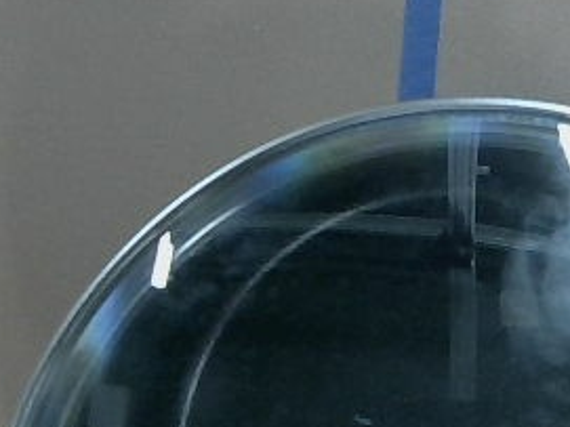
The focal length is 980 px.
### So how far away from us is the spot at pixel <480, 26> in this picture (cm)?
Around 26.6 cm.

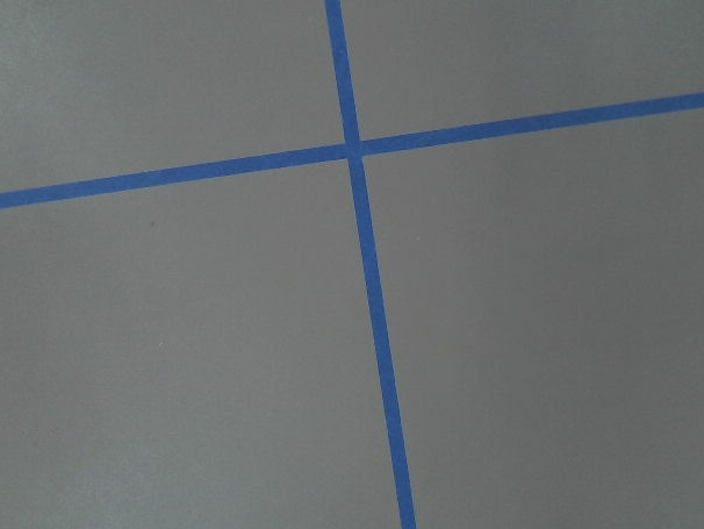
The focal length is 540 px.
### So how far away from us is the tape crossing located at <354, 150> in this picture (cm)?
Around 36.1 cm.

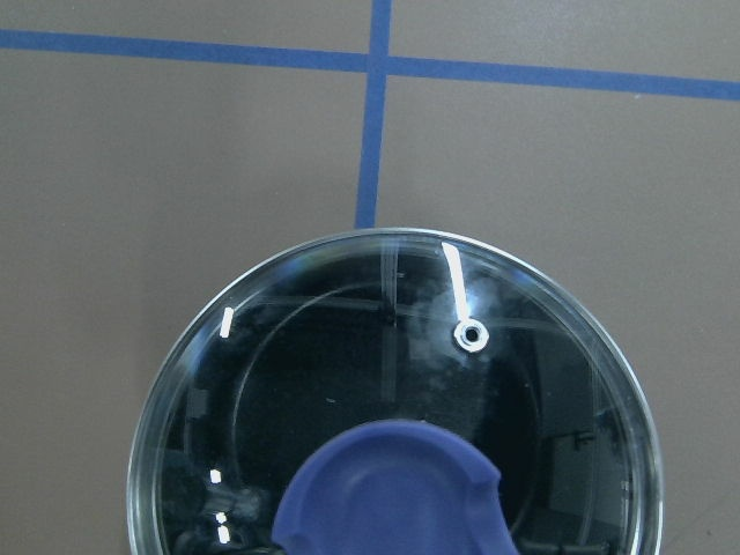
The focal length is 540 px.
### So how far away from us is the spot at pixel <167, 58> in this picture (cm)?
Around 28.1 cm.

